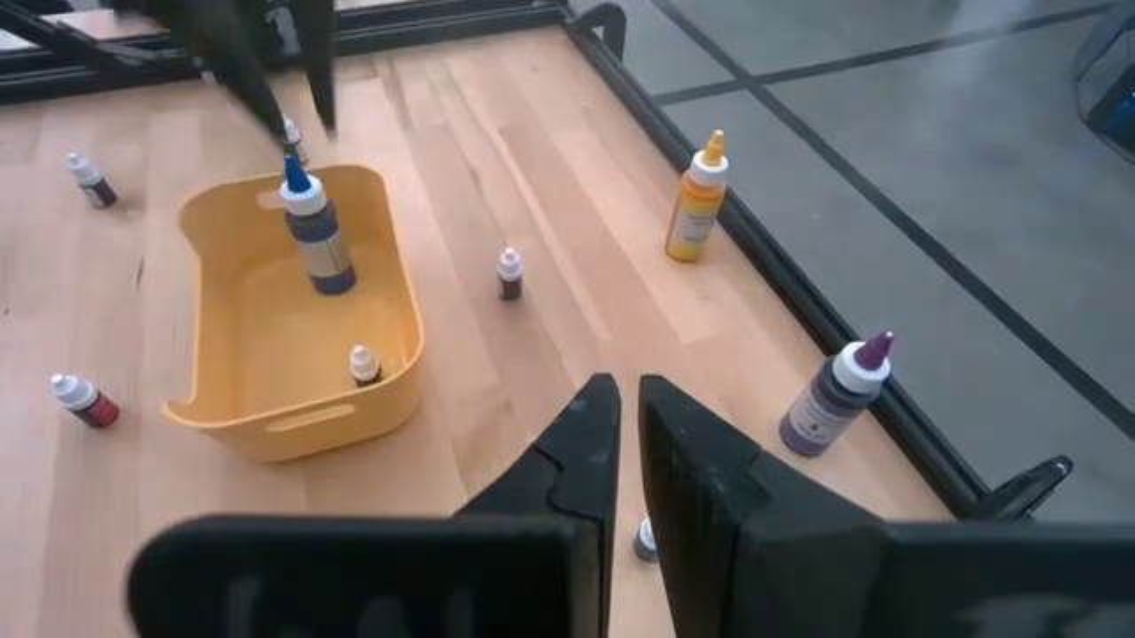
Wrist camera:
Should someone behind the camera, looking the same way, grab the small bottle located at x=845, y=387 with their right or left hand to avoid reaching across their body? right
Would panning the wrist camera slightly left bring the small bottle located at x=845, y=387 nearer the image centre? no
